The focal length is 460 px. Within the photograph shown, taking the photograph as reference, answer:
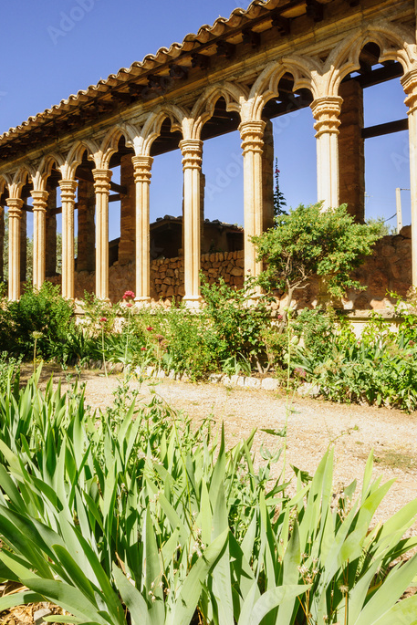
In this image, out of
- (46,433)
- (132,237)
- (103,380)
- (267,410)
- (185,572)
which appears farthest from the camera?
(132,237)

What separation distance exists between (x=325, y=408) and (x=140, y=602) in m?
3.72

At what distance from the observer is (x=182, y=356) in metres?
6.14

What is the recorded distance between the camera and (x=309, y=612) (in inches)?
53.1

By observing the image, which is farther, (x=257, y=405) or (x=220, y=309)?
(x=220, y=309)

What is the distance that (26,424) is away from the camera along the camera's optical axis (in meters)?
2.23

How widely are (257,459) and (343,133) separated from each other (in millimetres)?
7875

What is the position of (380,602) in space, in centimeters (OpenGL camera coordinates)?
(45, -77, -128)

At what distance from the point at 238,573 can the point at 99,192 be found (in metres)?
9.32

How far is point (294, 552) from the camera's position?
1231 millimetres

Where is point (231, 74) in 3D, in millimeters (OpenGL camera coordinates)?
(371, 3930, -7510)

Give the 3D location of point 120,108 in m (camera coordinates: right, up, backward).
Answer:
(-1.78, 4.14, -9.15)

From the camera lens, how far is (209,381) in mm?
5817

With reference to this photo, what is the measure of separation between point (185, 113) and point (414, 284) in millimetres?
4923

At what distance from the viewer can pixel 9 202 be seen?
11.8 metres

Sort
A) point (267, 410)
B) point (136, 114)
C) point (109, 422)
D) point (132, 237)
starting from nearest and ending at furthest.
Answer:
point (109, 422) → point (267, 410) → point (136, 114) → point (132, 237)

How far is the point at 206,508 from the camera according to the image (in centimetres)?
138

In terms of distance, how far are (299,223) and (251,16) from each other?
10.2 feet

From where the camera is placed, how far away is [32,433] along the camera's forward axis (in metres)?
2.20

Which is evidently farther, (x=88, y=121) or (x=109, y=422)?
(x=88, y=121)

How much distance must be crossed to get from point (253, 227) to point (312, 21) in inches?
118

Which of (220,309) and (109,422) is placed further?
(220,309)

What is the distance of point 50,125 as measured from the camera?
10.2 metres
